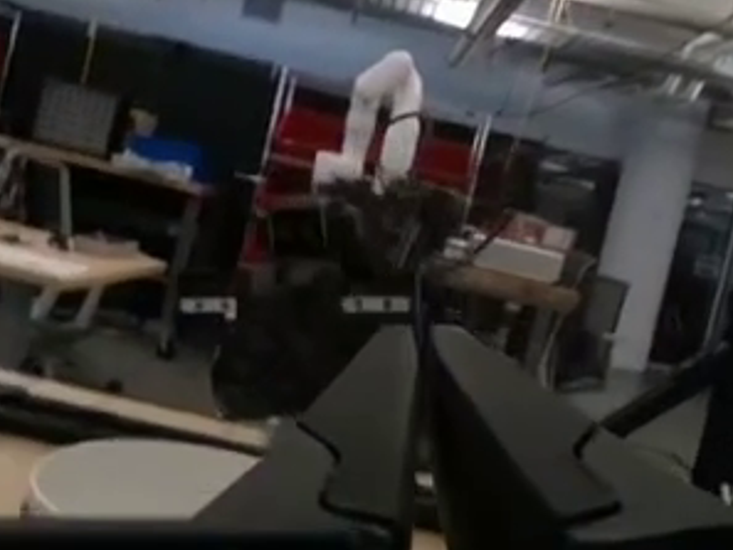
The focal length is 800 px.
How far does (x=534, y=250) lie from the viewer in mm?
2420

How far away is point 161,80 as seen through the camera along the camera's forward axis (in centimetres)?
378.8

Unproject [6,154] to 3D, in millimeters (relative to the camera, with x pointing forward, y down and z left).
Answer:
(3317, -510, 1516)

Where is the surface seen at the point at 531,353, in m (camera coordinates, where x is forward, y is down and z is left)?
(2.476, 0.240, -0.507)

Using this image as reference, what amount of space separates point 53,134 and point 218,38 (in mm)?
1099

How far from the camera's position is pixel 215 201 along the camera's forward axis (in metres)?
3.698

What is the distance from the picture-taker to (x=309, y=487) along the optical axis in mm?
64

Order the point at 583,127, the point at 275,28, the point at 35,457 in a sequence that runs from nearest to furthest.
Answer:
1. the point at 35,457
2. the point at 275,28
3. the point at 583,127

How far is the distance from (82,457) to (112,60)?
3.725 metres

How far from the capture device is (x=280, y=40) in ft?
13.739

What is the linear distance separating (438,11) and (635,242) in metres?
1.770

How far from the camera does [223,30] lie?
13.669ft

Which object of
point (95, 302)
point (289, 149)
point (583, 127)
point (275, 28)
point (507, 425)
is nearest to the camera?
point (507, 425)

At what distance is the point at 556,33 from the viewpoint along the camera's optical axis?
4.565 m

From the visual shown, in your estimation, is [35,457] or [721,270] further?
[721,270]

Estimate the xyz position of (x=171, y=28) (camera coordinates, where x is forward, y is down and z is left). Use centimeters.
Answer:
(414.2, -130.4, 102.9)

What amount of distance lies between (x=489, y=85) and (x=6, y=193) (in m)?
2.720

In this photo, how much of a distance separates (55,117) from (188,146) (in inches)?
23.51

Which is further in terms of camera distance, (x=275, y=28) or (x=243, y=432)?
(x=275, y=28)

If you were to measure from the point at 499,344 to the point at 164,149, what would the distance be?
1831 millimetres

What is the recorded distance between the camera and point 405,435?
0.245ft

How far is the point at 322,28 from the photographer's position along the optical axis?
4225 mm

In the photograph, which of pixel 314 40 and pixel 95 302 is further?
pixel 314 40
